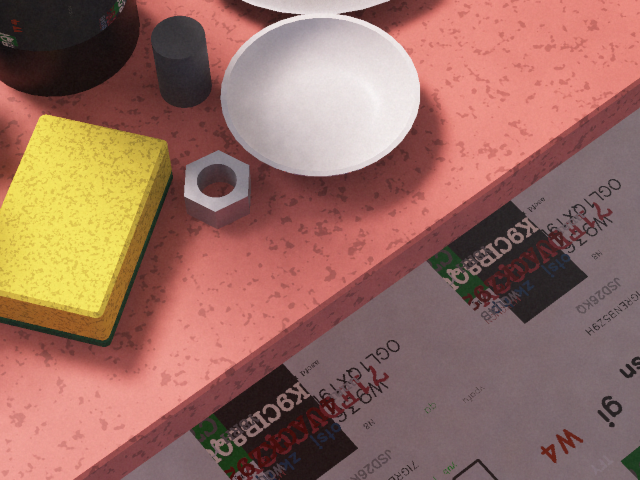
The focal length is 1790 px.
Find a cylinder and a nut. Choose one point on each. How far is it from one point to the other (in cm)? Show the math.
Cylinder: at (181, 61), depth: about 91.0 cm
Nut: at (214, 173), depth: about 91.3 cm
Gap across the image: about 5.9 cm
Depth gap = 91.3 - 91.0 = 0.3 cm
Distance = sqrt(gap across the image^2 + depth gap^2) = sqrt(5.9^2 + 0.3^2) = 5.9 cm
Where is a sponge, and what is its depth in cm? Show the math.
Location: (78, 227)
Edge pixels: (35, 330), (110, 129)
Apparent size = sqrt((110 - 35)^2 + (330 - 129)^2) = 215 px
Physical size: about 10.8 cm
Depth = focal length * physical size / apparent size = 1790 * 10.8 / 215 = 89.9 cm
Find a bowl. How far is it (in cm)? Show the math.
Location: (320, 94)
Edge pixels: (221, 95), (419, 95)
Apparent size = 419 - 221 = 198 px
Physical size: about 10.2 cm
Depth = focal length * physical size / apparent size = 1790 * 10.2 / 198 = 92.2 cm
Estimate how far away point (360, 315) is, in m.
1.641
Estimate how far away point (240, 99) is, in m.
0.930
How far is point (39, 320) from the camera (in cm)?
86.5
